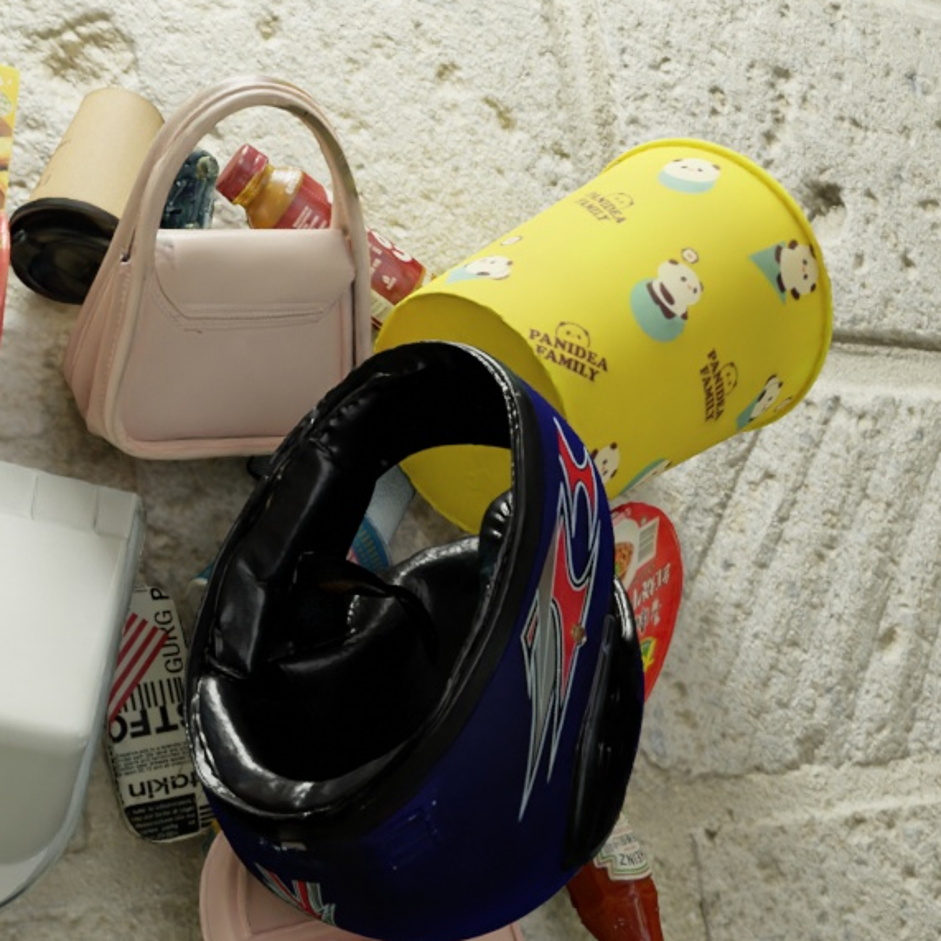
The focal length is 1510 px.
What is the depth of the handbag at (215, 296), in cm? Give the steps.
Edges: (215, 85), (215, 459)
Physical span parallel to the image plane ≈ 23.3 cm
Apparent span = 459 - 85 = 374 px
Depth = focal length · physical span / apparent span = 1510 · 23.3 / 374 = 94.1 cm
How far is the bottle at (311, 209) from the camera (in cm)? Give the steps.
Edges: (230, 158), (402, 299)
Physical span parallel to the image plane ≈ 15.9 cm
Apparent span = √((402 - 230)² + (299 - 158)²) = 222 px
Depth = focal length · physical span / apparent span = 1510 · 15.9 / 222 = 108.1 cm
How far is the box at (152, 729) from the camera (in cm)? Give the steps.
Edges: (136, 588), (175, 841)
Physical span parallel to the image plane ≈ 16.0 cm
Apparent span = √((175 - 136)² + (841 - 588)²) = 256 px
Depth = focal length · physical span / apparent span = 1510 · 16.0 / 256 = 94.4 cm
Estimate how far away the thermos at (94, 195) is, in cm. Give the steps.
Edges: (122, 88), (34, 290)
Physical span parallel to the image plane ≈ 14.4 cm
Apparent span = √((122 - 34)² + (290 - 88)²) = 220 px
Depth = focal length · physical span / apparent span = 1510 · 14.4 / 220 = 98.8 cm
